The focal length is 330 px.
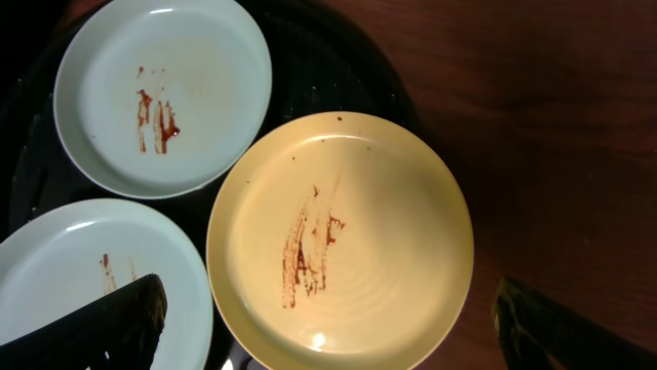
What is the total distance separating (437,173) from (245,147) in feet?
0.48

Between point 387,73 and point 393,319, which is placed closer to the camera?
point 393,319

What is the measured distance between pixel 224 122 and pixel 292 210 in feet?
0.31

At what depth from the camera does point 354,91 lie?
27.4 centimetres

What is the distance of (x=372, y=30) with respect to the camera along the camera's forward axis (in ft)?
0.94

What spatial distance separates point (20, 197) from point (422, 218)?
1.094 feet

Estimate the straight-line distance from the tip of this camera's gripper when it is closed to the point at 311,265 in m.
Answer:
0.15

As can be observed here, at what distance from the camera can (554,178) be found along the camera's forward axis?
0.25 m

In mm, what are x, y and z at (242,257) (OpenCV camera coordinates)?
(-62, 55, 249)

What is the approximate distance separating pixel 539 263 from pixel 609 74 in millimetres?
163

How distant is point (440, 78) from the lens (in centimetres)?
27.4

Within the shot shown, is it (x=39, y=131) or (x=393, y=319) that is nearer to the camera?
(x=393, y=319)

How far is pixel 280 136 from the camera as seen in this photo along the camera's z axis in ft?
0.82

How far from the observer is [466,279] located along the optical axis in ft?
0.69

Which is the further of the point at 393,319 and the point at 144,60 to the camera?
the point at 144,60

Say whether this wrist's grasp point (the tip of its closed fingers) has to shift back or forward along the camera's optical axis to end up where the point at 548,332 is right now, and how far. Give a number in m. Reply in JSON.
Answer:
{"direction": "back", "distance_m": 0.022}

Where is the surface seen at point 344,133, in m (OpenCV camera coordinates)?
(0.014, -0.038, 0.249)

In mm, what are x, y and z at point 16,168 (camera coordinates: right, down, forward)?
(-269, -14, 287)

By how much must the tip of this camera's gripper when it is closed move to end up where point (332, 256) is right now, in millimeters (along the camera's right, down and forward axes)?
(5, 18, 147)

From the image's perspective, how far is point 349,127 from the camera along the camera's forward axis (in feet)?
0.81

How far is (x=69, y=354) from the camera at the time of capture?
62 millimetres

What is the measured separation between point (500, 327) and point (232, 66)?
0.27 metres

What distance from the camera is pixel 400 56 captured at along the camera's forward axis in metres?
0.28

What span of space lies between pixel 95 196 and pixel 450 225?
11.07 inches

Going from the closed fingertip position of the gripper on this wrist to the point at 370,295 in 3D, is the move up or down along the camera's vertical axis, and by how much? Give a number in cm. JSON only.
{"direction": "down", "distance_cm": 4.4}
